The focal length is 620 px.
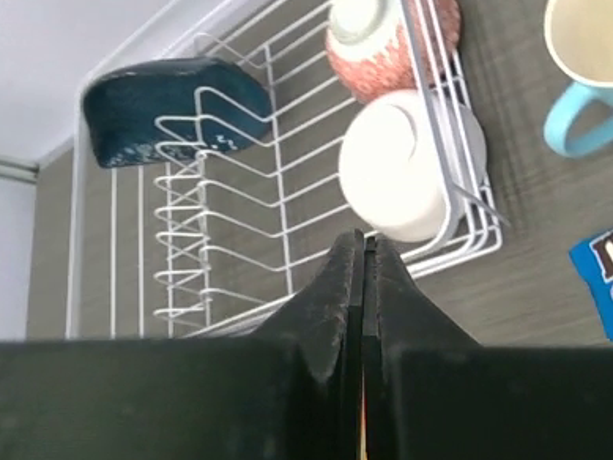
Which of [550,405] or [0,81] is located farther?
[0,81]

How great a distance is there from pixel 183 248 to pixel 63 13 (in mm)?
301

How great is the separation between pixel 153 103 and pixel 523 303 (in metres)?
0.36

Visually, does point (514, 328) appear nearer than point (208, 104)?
Yes

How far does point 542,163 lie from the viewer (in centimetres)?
39.9

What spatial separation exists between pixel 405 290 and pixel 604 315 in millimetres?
292

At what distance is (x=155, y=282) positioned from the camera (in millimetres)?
703

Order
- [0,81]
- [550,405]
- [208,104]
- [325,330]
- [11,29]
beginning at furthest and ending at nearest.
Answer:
1. [0,81]
2. [11,29]
3. [208,104]
4. [325,330]
5. [550,405]

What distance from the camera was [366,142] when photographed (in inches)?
16.26

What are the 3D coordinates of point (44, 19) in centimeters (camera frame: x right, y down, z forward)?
(-29.4, -23.9, 71.3)

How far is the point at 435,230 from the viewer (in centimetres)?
40.8

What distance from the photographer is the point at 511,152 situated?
0.42 meters

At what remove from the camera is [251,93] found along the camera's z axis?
21.35 inches

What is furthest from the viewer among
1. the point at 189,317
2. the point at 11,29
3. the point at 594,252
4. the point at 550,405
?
the point at 11,29

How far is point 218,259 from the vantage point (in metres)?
0.63

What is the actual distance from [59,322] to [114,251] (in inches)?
6.09

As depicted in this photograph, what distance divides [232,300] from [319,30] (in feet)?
0.87

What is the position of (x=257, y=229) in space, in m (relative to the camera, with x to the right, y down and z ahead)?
(-0.043, -0.001, 0.576)

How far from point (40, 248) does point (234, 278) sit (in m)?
0.45

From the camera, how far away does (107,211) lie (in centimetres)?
81.1

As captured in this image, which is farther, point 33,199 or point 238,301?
point 33,199

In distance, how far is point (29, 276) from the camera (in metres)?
0.97

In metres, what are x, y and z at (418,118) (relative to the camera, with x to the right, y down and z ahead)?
(0.073, -0.072, 0.391)
